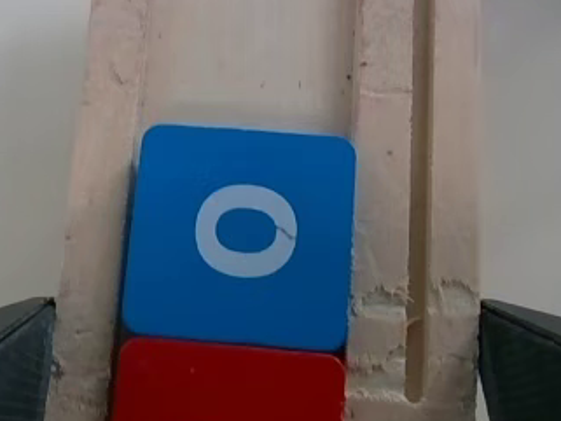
- width across the blue block (cm): 3.1
- range to the blue block (cm): 9.9
